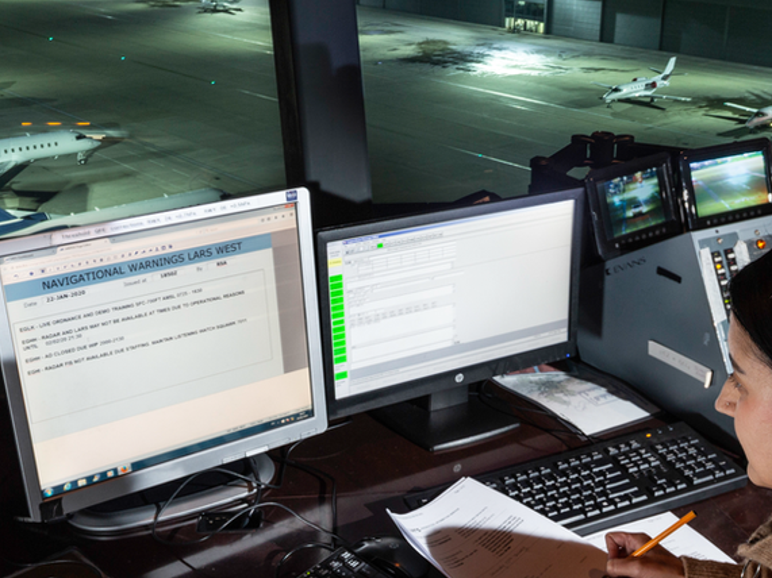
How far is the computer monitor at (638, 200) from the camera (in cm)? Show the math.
Opposite edges: (624, 161), (641, 247)
Real size ≈ 16.9 cm
Size in pixels = √((641 - 624)² + (247 - 161)²) = 88 px
Focal length ≈ 850 px
Depth = focal length × real size / size in pixels = 850 × 16.9 / 88 = 163.2 cm
